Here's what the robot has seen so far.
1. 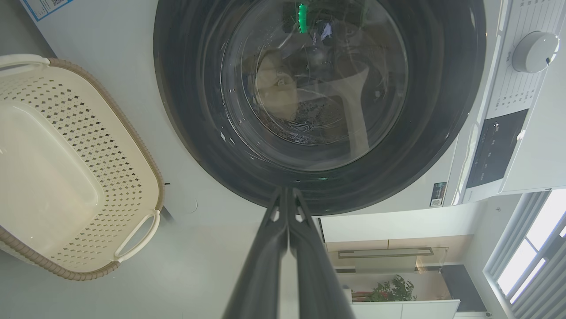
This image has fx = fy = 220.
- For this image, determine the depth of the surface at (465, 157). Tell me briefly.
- Roughly 39.3 centimetres from the viewpoint.
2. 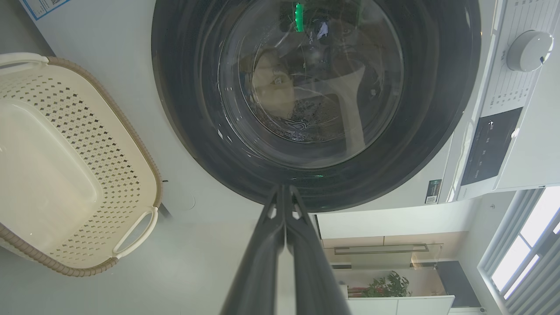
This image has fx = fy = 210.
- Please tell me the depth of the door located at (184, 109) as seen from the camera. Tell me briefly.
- Approximately 33.4 centimetres.
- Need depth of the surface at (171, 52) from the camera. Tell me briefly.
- 29.2 centimetres from the camera.
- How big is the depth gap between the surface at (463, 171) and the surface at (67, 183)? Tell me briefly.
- Estimated 6.0 centimetres.
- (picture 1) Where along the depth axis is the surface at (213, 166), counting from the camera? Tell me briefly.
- I'd estimate 38.1 centimetres.
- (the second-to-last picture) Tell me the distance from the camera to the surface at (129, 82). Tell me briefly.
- Approximately 35.1 centimetres.
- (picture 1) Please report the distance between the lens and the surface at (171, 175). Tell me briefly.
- The camera is 46.1 centimetres from the surface at (171, 175).
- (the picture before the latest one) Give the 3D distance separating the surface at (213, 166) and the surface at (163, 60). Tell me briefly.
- That's roughly 17.6 centimetres.
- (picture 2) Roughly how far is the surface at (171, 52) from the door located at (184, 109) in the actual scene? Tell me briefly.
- Best guess: 8.1 centimetres.
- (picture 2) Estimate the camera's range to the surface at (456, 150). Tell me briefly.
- Roughly 38.6 centimetres.
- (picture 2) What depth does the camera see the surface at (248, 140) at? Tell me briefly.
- Maybe 40.5 centimetres.
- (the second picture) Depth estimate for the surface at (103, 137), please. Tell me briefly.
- Roughly 35.5 centimetres.
